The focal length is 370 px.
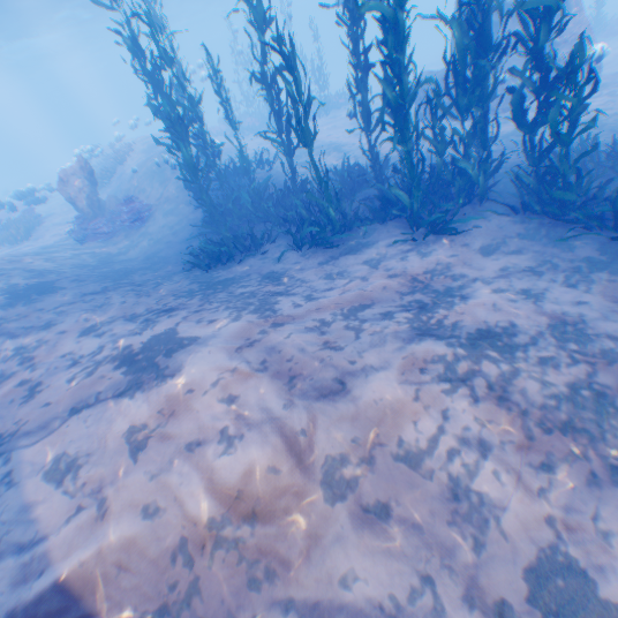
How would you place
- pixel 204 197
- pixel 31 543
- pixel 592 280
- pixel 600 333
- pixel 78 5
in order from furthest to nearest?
pixel 78 5
pixel 204 197
pixel 592 280
pixel 600 333
pixel 31 543

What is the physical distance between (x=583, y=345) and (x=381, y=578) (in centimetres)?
366

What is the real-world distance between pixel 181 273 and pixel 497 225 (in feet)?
24.1

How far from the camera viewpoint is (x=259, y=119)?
30000 mm

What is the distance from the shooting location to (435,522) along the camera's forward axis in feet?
11.9

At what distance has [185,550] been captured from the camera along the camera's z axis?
11.6 ft

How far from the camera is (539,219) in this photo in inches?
288

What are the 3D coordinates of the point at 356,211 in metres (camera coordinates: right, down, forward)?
(1.21, -2.51, 9.35)

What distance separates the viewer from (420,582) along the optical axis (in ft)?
11.2

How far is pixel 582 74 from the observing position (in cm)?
1417

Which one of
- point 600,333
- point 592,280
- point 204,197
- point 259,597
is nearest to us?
point 259,597

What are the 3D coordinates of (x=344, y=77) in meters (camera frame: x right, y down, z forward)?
(4.94, -32.92, 50.98)

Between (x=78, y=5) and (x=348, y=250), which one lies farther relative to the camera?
(x=78, y=5)

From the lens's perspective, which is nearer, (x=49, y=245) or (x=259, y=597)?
(x=259, y=597)

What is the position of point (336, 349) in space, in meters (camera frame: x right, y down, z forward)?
(0.35, 0.52, 4.88)

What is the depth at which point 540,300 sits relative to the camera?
563 cm

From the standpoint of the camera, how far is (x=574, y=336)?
4.89m

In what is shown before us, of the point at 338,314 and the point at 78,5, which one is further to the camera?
the point at 78,5

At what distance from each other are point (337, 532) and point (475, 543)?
1268 millimetres

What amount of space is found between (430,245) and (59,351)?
7.24m

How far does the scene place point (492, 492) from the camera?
3.74 m

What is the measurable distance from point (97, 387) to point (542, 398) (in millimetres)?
5485

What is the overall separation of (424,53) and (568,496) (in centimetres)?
5942
